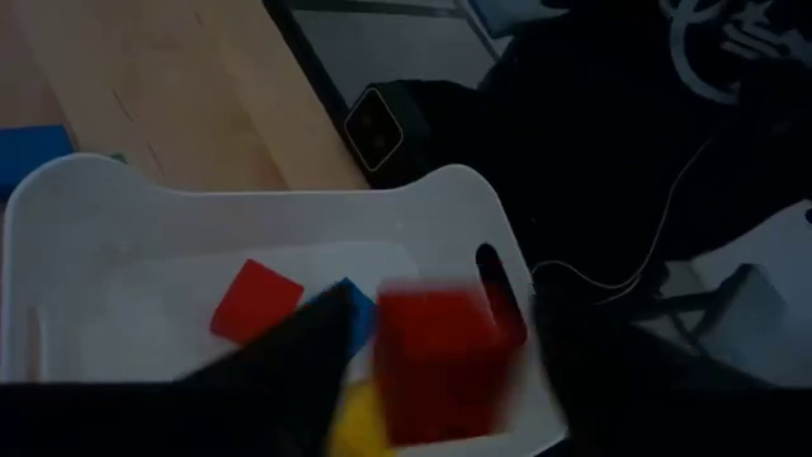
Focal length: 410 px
Question: Rejecting the object shown lower in the frame, which of the red block seen at (263, 296) or the blue block seen at (32, 145) would be chosen?
A. the red block
B. the blue block
Answer: B

Question: Which half, bottom or top, does the red block seen at (263, 296) occupy after the frame is given a three-quarter turn clockwise?
A. bottom
B. top
Answer: A

Question: Tap the red block seen at (263, 296) on its right side, camera view. Does the red block seen at (263, 296) end up farther or closer, relative to the blue block seen at (32, 145)?
A. farther
B. closer
Answer: B

Question: To tow the blue block seen at (32, 145) closer to the centre of the photo, which side of it should the rope be tied to, right or left?
A. right
B. left
Answer: A

